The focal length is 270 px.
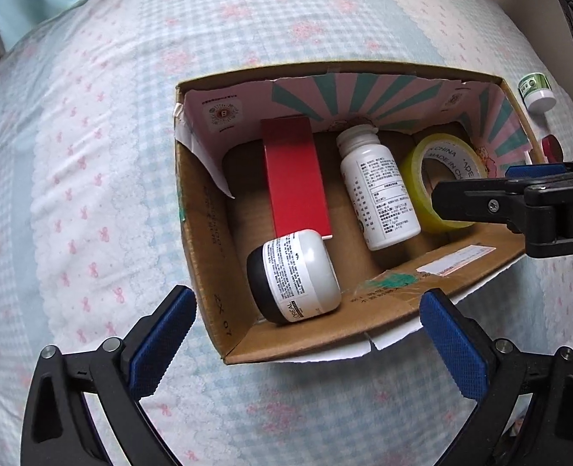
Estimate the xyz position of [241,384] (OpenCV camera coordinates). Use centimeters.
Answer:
(-4.3, 13.7, 21.0)

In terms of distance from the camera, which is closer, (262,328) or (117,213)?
(262,328)

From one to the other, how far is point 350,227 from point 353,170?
2.14 inches

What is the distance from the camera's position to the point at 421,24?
29.5cm

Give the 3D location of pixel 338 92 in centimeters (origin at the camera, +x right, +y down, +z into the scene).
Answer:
(4.0, -11.1, 18.7)

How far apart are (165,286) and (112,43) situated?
1.195 ft

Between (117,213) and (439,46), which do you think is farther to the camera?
(439,46)

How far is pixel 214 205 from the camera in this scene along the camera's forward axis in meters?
0.190

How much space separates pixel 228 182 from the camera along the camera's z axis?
230 millimetres

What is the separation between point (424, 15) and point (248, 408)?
0.618m

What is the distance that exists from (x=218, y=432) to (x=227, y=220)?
20.7 cm

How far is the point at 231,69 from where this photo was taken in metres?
0.257

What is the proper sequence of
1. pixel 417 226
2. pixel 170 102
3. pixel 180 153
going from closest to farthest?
pixel 180 153 → pixel 417 226 → pixel 170 102

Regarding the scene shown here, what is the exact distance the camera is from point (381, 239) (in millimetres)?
203

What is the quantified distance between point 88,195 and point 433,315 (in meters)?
0.313

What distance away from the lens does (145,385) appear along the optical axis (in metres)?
0.069

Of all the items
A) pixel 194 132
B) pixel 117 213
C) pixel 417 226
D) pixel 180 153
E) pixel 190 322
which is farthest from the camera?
pixel 117 213

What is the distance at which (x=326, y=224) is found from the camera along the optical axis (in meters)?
0.196

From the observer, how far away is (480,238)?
206 mm

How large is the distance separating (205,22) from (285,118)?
23.4cm

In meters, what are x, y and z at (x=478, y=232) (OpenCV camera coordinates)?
(0.203, 0.003, 0.228)

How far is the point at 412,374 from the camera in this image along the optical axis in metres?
0.218

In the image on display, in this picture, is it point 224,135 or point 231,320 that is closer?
point 231,320
